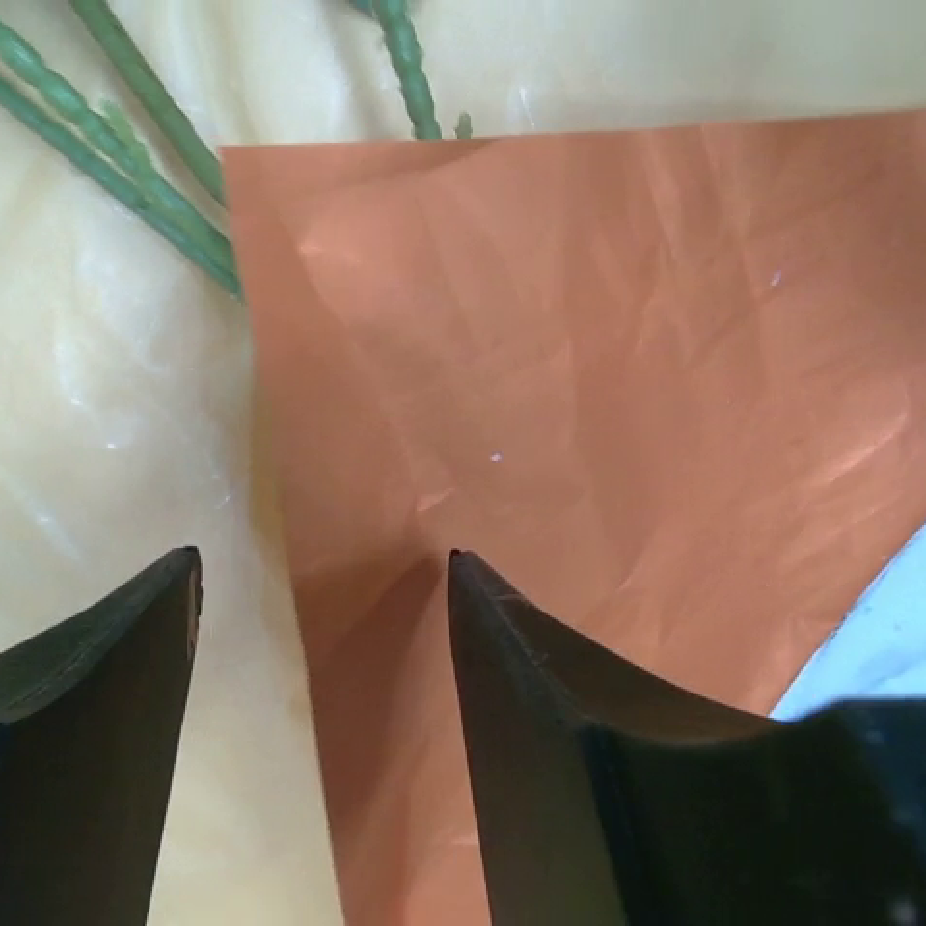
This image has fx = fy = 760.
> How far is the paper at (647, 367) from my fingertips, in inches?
Looks like 3.8 in.
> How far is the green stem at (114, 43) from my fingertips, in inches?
Looks like 4.8 in.
